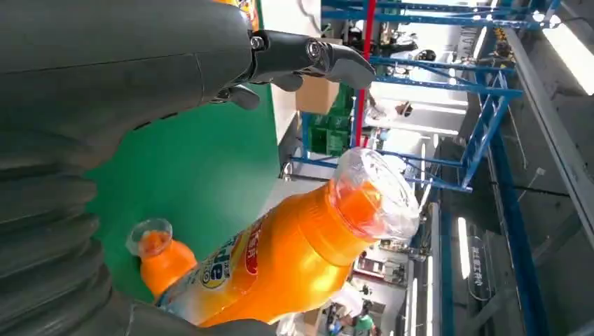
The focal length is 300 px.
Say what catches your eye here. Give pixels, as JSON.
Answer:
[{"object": "held bottle", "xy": [293, 259]}]

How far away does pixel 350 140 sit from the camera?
10.680 feet

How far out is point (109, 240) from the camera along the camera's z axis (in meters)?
0.405

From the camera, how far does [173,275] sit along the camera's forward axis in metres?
0.430
